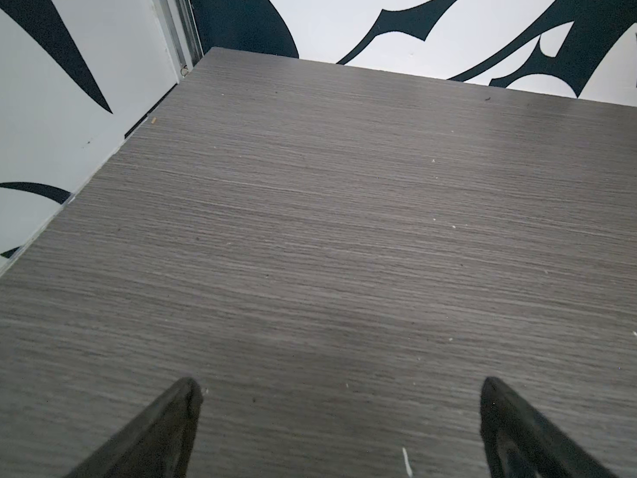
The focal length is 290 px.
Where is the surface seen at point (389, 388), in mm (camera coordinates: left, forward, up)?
(-38, 152, -73)

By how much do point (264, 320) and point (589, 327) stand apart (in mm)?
198

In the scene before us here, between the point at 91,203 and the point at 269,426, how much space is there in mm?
199

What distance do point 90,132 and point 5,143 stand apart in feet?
0.248

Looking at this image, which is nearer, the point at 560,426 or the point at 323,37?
the point at 560,426

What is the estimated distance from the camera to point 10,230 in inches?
10.13

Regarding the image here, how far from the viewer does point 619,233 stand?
21.3 cm

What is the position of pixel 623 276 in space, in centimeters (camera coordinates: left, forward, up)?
(-21.4, 19.0, -2.5)

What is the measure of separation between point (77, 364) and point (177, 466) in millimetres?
108

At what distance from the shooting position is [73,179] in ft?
0.992

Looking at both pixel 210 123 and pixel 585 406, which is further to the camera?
pixel 210 123

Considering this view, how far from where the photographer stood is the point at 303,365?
0.159 m

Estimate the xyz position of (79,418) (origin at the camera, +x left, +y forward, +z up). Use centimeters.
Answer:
(11.2, 14.6, -7.8)

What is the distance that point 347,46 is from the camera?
1.249 ft

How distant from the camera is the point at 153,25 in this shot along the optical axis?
0.371m

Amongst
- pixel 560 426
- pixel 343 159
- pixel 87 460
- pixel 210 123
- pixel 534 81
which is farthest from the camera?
pixel 534 81

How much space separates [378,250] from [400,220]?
0.111 ft

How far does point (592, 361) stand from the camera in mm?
158

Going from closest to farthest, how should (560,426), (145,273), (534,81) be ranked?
(560,426), (145,273), (534,81)

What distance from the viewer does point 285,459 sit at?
0.445ft

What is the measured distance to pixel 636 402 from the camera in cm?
14.6

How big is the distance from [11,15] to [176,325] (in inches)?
10.46

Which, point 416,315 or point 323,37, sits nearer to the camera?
point 416,315
